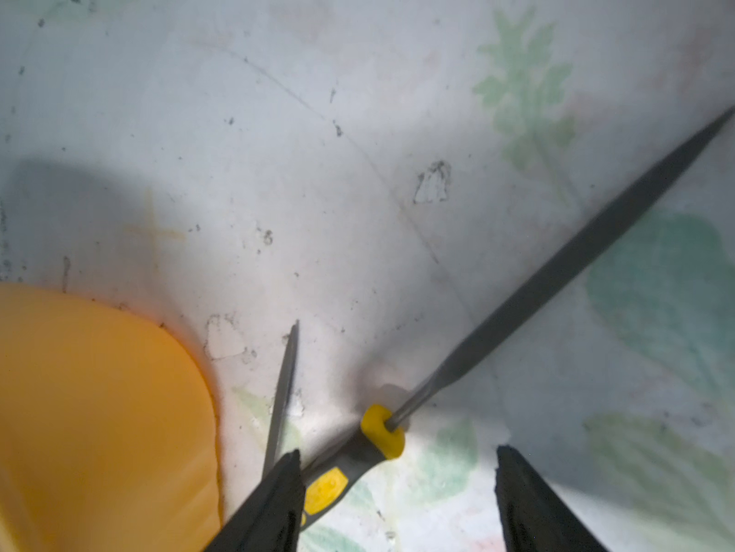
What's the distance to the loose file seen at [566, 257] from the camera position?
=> 8.2cm
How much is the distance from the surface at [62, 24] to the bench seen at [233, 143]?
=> 8.9cm
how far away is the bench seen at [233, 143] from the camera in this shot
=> 11.3cm
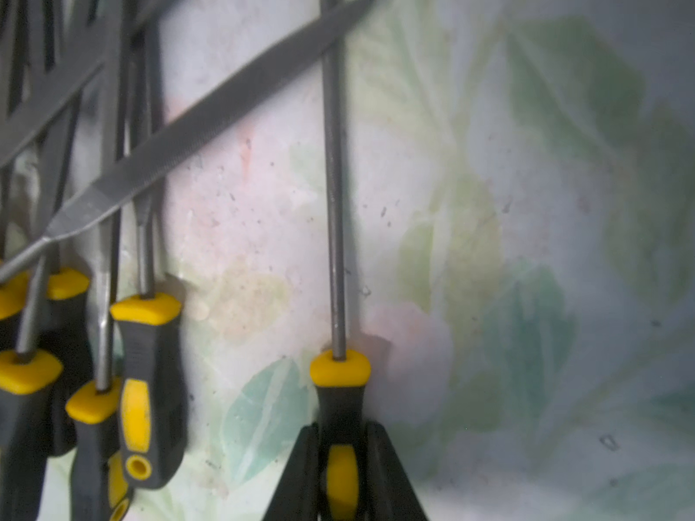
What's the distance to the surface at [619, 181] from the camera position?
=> 7.5cm
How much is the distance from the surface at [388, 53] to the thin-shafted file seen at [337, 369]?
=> 7.8cm
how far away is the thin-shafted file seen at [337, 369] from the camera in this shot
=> 8.4cm
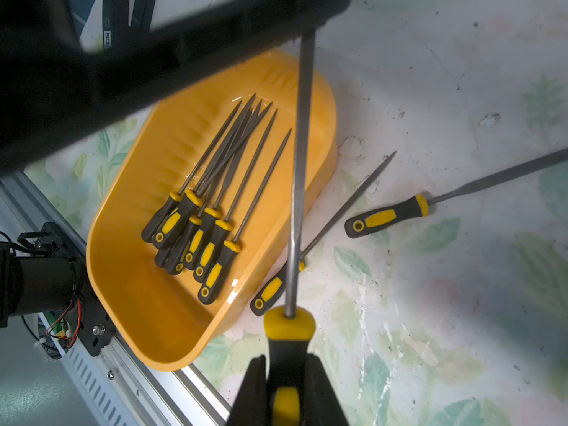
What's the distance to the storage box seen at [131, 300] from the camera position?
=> 23.7cm
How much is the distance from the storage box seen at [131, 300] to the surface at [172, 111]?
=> 16.9cm
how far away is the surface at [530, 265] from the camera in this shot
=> 17.7cm
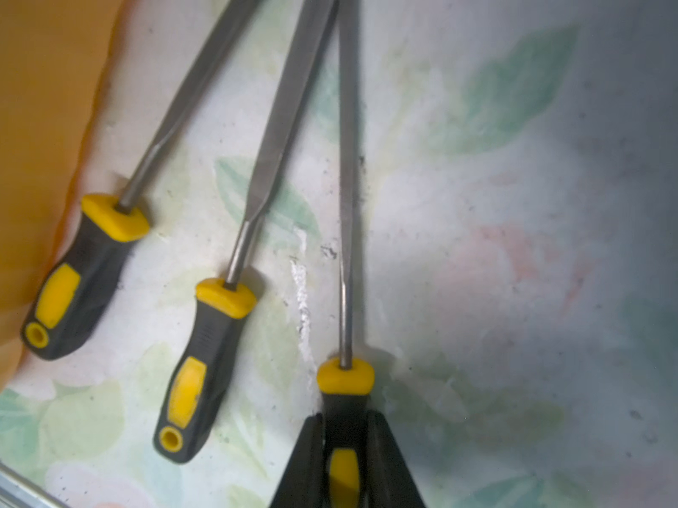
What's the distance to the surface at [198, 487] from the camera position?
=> 11.3cm
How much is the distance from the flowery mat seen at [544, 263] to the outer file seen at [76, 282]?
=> 13.5cm
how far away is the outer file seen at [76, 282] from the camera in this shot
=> 8.5cm
